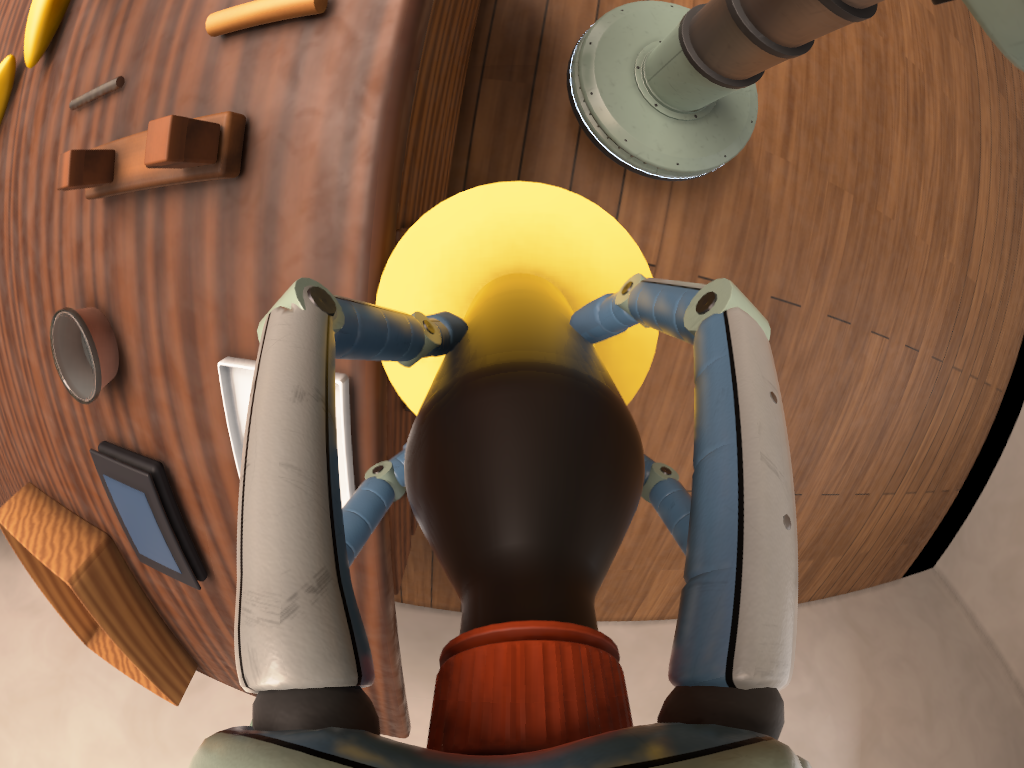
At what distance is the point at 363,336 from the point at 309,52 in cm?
26.9

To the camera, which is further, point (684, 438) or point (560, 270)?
point (684, 438)

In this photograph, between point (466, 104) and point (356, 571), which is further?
point (466, 104)

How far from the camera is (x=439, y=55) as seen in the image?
0.574 m

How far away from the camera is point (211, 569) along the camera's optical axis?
0.405m

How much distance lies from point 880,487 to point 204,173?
2.543m

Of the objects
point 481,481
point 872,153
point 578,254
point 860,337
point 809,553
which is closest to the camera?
point 481,481

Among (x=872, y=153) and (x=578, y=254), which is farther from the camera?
(x=872, y=153)

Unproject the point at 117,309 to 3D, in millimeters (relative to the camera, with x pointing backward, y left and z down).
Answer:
(-263, 394, -74)

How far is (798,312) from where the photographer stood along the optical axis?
1.106 m

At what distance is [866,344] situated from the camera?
114.0 cm

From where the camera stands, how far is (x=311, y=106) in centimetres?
21.0

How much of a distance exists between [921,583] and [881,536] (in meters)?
1.259

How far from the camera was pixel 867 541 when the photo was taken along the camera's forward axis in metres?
1.598

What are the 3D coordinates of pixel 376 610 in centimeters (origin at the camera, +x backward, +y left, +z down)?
(-41.0, 16.0, 26.7)

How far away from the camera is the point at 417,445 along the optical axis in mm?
99

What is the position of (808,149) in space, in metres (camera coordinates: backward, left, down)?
(-0.889, -0.938, -0.742)

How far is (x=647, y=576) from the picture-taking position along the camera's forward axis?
1579mm

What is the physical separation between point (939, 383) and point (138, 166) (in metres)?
2.612

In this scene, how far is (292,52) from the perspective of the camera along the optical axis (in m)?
0.191

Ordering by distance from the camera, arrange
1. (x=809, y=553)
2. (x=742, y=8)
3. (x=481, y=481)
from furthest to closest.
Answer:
(x=809, y=553)
(x=742, y=8)
(x=481, y=481)

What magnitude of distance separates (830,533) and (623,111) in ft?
6.944

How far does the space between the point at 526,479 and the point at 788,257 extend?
4.471 feet
